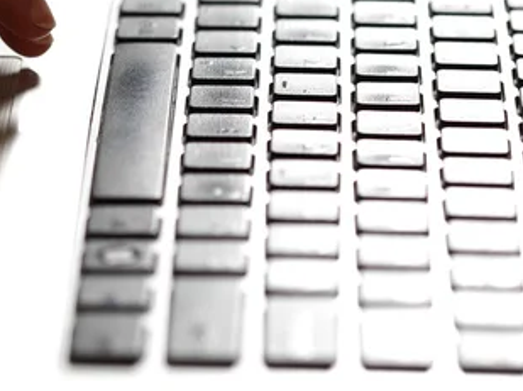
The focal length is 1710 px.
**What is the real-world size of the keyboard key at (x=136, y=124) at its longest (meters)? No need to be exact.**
~0.09 metres

